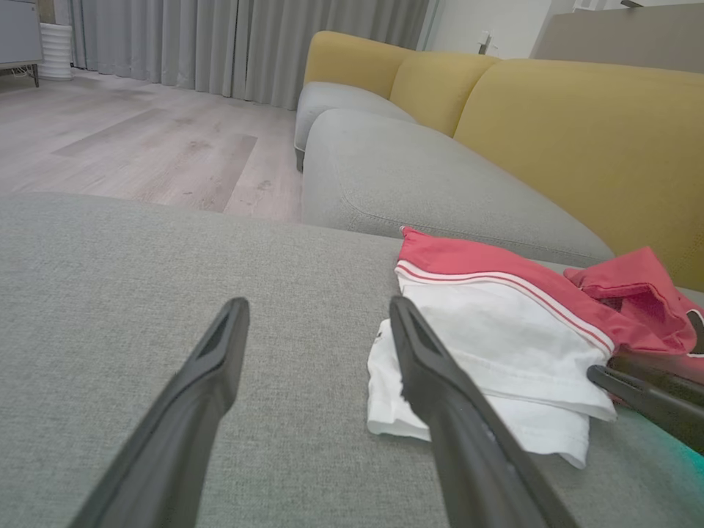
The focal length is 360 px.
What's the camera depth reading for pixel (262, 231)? 353 mm
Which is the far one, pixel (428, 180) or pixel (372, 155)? pixel (372, 155)
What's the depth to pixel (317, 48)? 2496 mm
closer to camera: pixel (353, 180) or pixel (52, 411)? pixel (52, 411)
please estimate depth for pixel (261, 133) 2257 mm
